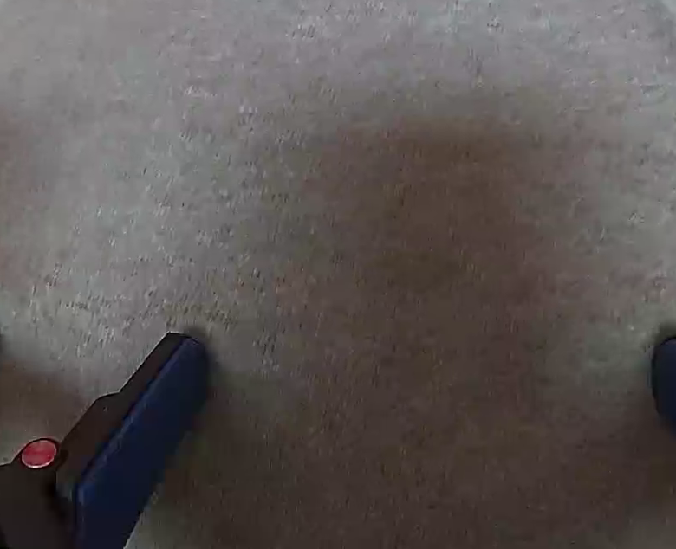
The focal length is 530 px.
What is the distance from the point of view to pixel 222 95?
0.160 metres

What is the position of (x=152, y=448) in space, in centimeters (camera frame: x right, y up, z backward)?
(-3.6, -3.4, -9.5)

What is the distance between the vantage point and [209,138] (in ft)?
0.502

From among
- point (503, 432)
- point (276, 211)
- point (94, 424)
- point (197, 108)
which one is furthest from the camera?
point (197, 108)

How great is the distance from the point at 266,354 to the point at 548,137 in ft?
0.305

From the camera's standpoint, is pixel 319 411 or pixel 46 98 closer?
pixel 319 411

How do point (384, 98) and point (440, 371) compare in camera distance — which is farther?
point (384, 98)

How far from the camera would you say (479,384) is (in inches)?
4.37

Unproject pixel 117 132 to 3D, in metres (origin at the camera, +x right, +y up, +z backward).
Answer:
(-0.074, 0.043, -0.162)

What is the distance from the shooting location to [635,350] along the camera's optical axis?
0.349 ft

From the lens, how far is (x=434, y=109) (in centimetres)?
14.4

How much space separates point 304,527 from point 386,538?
1.7 cm

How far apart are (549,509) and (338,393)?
5.2 cm

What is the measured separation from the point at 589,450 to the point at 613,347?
24 mm

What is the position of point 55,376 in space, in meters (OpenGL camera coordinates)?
(-0.077, -0.030, -0.129)

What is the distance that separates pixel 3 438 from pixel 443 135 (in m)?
0.152

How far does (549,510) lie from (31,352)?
135 mm

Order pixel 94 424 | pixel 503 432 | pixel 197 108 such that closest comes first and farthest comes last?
pixel 94 424, pixel 503 432, pixel 197 108

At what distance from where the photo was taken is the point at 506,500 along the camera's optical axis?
100mm

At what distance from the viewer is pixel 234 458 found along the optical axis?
11.4 centimetres

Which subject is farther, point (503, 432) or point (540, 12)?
point (540, 12)

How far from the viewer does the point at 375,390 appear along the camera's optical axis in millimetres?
115

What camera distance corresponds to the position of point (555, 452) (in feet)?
0.334
